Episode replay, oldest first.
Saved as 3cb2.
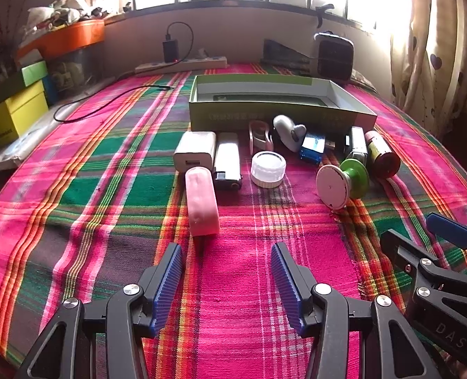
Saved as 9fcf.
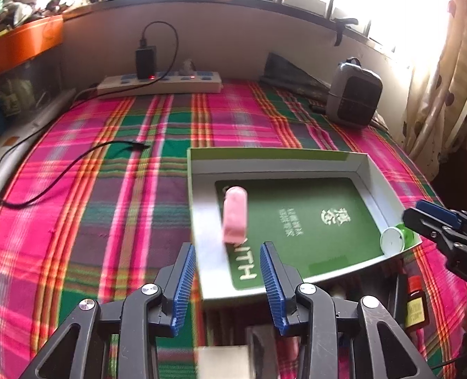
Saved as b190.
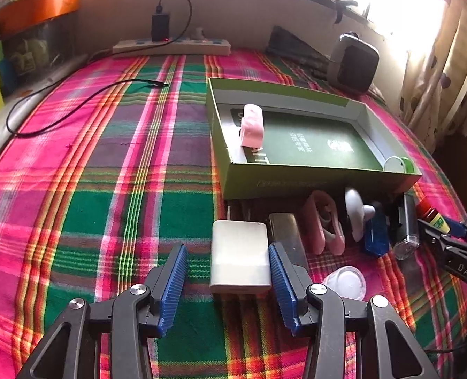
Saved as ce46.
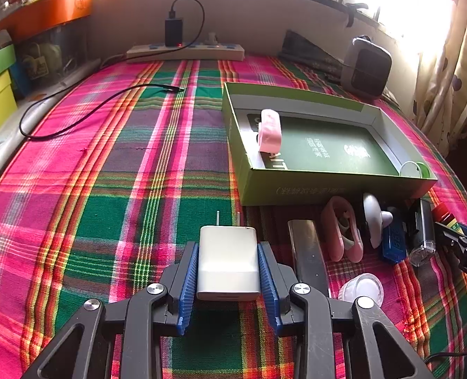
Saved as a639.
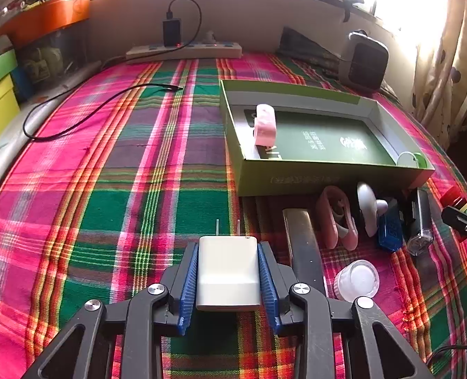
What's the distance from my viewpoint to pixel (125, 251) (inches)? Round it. Around 5 in.
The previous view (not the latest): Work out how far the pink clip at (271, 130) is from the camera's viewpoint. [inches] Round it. Around 7 in.
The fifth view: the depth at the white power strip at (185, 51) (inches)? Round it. Around 15 in.
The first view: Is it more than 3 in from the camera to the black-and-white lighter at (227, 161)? Yes.
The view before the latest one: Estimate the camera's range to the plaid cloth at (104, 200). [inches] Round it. Around 6 in.
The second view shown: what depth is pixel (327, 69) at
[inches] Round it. Around 19 in.
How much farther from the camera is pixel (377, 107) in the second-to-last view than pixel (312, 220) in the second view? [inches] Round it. 7 in.
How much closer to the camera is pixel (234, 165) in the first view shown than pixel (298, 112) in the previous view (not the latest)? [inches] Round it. 3 in.
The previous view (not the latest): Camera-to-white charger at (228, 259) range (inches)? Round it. Around 4 in.
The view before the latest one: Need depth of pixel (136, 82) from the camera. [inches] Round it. Around 11 in.
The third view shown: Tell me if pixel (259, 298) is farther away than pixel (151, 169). No.
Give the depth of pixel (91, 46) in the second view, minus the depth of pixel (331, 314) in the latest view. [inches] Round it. 11 in.
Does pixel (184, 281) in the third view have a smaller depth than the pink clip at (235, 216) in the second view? Yes.
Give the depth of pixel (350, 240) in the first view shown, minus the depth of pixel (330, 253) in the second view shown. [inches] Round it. -2 in.
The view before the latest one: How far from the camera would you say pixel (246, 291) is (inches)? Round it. Around 4 in.
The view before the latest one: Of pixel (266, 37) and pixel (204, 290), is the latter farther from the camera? No.
